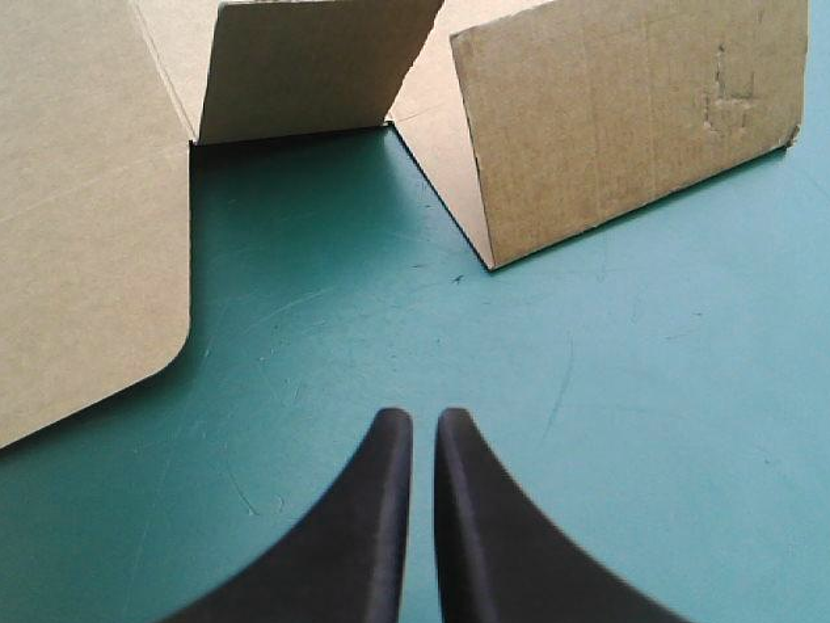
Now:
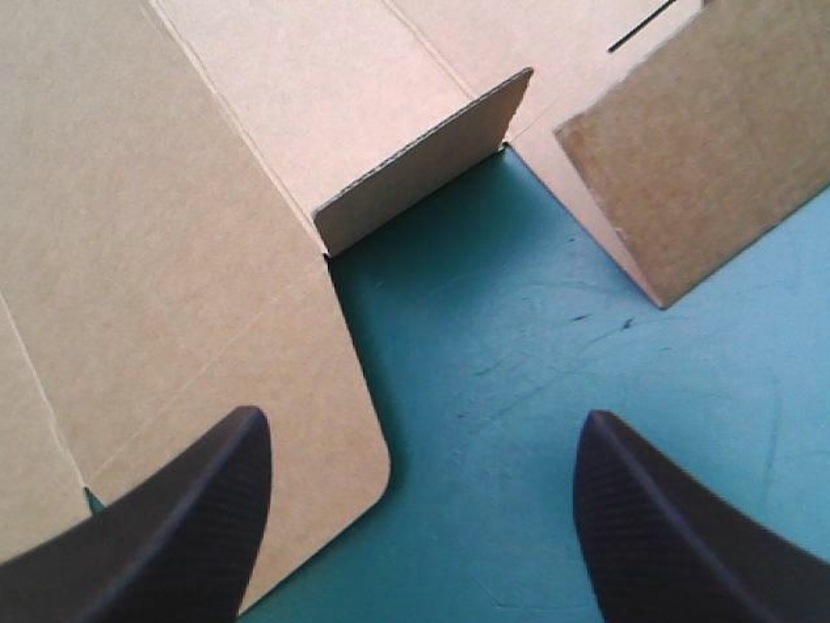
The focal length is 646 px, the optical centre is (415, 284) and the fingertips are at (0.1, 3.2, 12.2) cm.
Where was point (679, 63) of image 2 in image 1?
[556, 26]
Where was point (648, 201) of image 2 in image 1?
[506, 141]
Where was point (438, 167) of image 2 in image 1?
[334, 81]
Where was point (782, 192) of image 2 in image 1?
[605, 193]
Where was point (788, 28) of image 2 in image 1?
[635, 42]
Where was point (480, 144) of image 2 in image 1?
[372, 92]
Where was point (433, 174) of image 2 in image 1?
[326, 91]
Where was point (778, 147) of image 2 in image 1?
[610, 147]
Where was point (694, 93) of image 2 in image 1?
[560, 59]
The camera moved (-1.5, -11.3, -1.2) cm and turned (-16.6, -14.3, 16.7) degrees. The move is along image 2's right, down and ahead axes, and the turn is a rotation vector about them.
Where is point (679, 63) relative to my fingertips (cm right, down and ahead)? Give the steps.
Match in image 1: (556, 26)
Lens distortion: small
Without the rotation = (556, 26) rotated by (16.6, 14.3, -16.7) degrees = (646, -332)
Parallax in y = -332 - 63 = -395 px
Pixels from centre = -332 - 284 = -616 px
Depth = (focal length * move down - pixels from centre * move ahead) / parallax = (646 * (-11.3) - (-616) * (-1.2)) / (-395) = (-7299.8 - 739.2) / (-395) = -8039 / (-395) = 20.4 cm
Right of the camera ≈ 8.2 cm
Down from the camera ≈ -6.9 cm
Offset = (right, down, depth) - fingertips = (8.2, -6.9, 20.4) - (0.1, 3.2, 12.2) = (8.1, -10.1, 8.2) cm
If I closed now, would that point be between the fingertips? no
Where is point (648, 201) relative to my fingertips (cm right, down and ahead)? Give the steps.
Match in image 1: (506, 141)
Lens distortion: small
Without the rotation = (506, 141) rotated by (16.6, 14.3, -16.7) degrees = (616, -143)
Parallax in y = -143 - 201 = -344 px
Pixels from centre = -143 - 284 = -427 px
Depth = (focal length * move down - pixels from centre * move ahead) / parallax = (646 * (-11.3) - (-427) * (-1.2)) / (-344) = (-7299.8 - 512.4) / (-344) = -7812.2 / (-344) = 22.7 cm
Right of the camera = (x - centre x) * depth / focal length = (648 - 415) * 22.7 / 646 = 8.2 cm
Down from the camera = (y - centre y) * depth / focal length = (201 - 284) * 22.7 / 646 = -2.9 cm
Offset = (right, down, depth) - fingertips = (8.2, -2.9, 22.7) - (0.1, 3.2, 12.2) = (8.1, -6.1, 10.5) cm
If I closed now, would that point be between the fingertips? no
